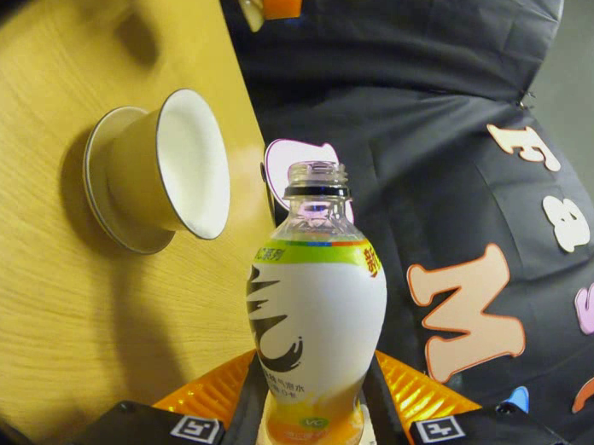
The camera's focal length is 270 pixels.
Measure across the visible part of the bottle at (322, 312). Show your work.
Actual size ~ 4.8 cm
Opposite edges: (248, 312), (384, 312)
Size in pixels = 384 - 248 = 136 px
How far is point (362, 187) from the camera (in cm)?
76.4
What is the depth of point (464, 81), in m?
0.84
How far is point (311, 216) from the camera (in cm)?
9.5
